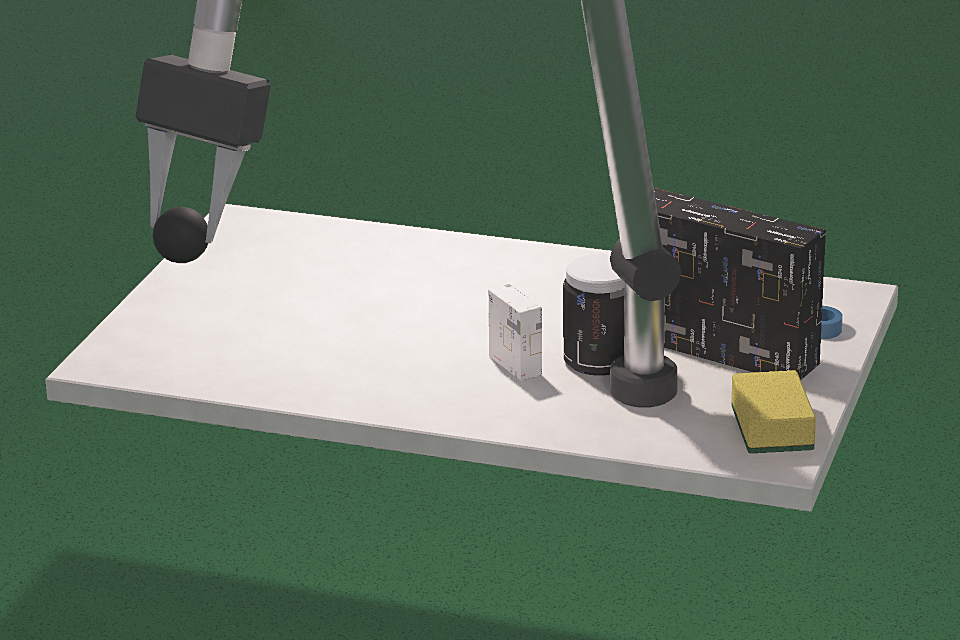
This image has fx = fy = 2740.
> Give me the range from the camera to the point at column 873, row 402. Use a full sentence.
The point at column 873, row 402 is at a depth of 14.3 feet.
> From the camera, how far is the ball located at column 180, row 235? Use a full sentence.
From where the picture was taken, the ball located at column 180, row 235 is about 8.9 feet away.
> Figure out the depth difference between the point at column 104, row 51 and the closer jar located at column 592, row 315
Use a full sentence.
Taking the jar located at column 592, row 315 as the reference, the point at column 104, row 51 is farther away by 9.1 feet.
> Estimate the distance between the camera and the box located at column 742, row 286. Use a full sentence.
The photo places the box located at column 742, row 286 at a depth of 9.9 feet.
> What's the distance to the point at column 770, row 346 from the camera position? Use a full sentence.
Along the camera's viewing axis, the point at column 770, row 346 is 10.0 feet out.
